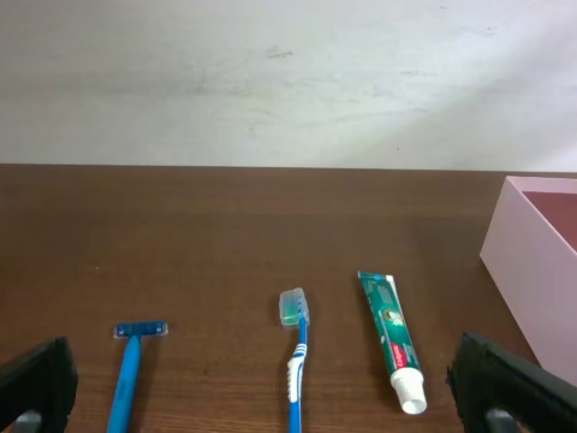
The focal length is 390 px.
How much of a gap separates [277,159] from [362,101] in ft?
0.514

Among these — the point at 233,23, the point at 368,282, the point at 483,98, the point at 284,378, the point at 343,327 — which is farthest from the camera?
the point at 483,98

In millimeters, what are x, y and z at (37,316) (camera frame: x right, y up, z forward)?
(-223, -89, 333)

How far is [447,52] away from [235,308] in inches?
17.62

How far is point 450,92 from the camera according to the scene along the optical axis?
0.567 meters

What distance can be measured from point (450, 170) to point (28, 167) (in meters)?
0.687

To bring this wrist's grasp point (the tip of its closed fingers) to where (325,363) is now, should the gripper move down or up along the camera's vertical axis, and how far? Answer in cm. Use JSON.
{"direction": "down", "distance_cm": 7.8}

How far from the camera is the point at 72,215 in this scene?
489mm

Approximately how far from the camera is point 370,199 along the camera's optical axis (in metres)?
0.536

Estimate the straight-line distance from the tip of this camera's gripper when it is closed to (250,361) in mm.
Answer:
218

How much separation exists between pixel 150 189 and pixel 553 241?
0.477 meters

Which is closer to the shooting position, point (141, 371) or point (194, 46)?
point (141, 371)

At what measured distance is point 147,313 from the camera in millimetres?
340

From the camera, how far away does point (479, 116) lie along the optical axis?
1.915 feet

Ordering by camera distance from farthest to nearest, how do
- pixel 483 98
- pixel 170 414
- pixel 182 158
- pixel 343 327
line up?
pixel 182 158, pixel 483 98, pixel 343 327, pixel 170 414

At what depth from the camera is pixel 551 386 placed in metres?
0.069

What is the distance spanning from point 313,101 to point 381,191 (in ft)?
0.547

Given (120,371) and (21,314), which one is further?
(21,314)

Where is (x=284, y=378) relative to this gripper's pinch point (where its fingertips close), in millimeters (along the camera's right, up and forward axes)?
(3, -85, 191)

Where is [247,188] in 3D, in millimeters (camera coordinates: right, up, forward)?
(-60, 40, 559)

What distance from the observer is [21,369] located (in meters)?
0.073

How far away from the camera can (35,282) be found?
37.3 centimetres

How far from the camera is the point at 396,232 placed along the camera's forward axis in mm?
462

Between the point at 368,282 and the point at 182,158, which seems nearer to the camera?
the point at 368,282

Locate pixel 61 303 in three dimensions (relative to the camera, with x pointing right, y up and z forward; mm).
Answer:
(-209, -81, 347)

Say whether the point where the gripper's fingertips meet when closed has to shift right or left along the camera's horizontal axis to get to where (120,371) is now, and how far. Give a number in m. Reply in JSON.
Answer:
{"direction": "left", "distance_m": 0.113}

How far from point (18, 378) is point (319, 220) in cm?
42.2
